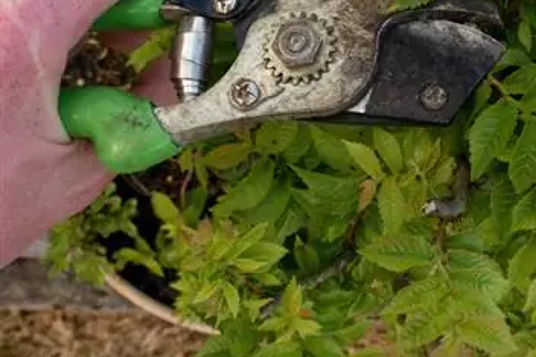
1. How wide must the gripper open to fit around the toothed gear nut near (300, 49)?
2.1 centimetres
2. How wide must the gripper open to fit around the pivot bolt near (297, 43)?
1.3 centimetres
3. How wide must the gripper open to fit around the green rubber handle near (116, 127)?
2.0 centimetres
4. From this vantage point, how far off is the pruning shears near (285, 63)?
42.6 centimetres
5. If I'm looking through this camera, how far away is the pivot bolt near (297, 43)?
42.7 centimetres
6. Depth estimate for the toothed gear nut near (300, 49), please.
42.6 centimetres
